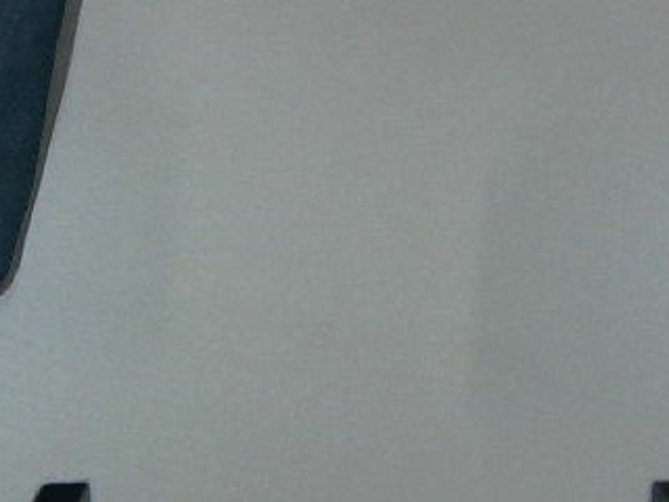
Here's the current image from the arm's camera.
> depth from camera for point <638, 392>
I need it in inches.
10.0 inches
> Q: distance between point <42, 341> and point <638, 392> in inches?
6.1 inches
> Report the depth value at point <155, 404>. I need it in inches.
10.2 inches
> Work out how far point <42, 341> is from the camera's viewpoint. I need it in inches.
10.2 inches
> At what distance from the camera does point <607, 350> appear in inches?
10.1 inches
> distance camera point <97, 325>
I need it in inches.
10.2 inches
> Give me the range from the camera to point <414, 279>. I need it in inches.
10.2 inches
